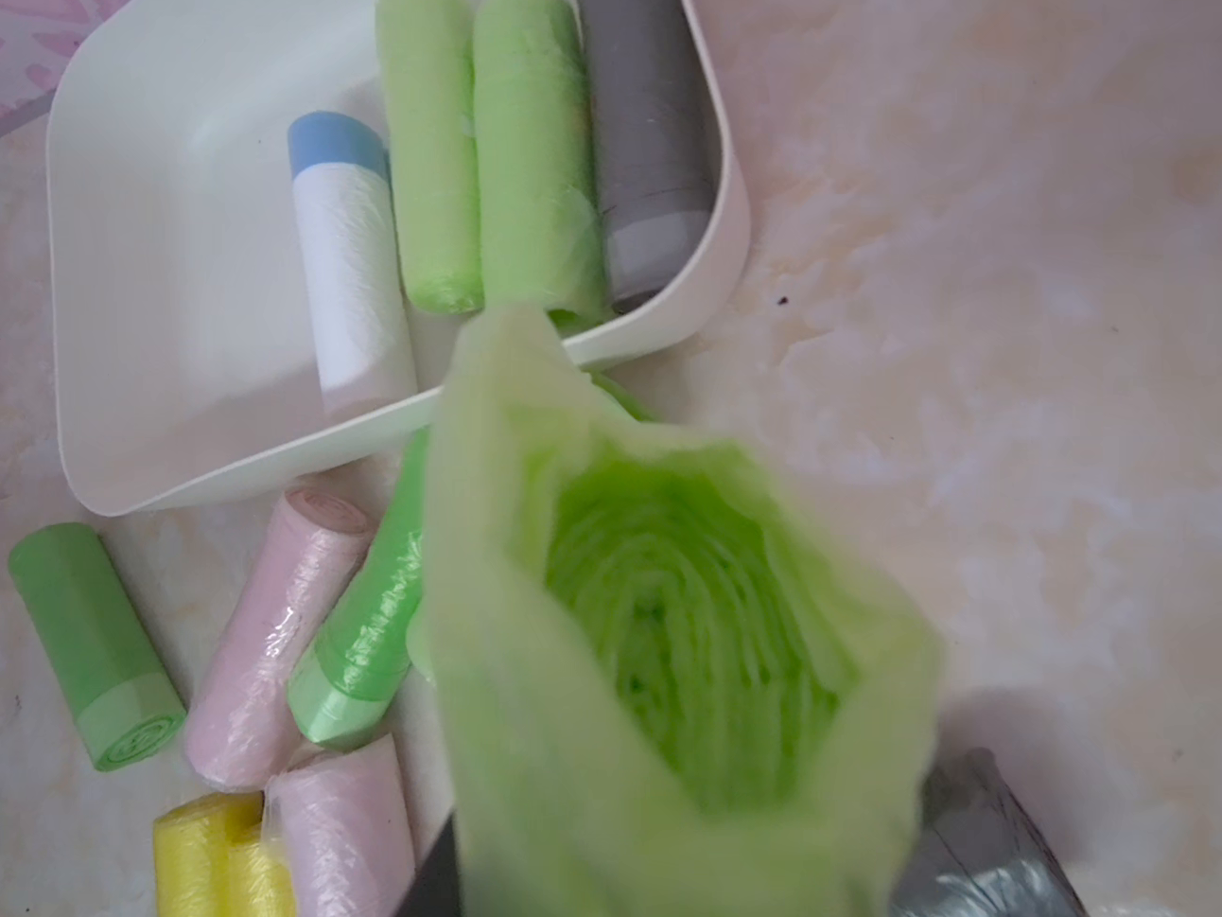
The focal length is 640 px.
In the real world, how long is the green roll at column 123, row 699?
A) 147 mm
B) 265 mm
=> A
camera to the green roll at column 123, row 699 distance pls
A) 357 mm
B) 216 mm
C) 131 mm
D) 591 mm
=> A
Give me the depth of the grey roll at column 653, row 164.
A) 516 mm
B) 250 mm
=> B
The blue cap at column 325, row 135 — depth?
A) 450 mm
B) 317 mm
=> B
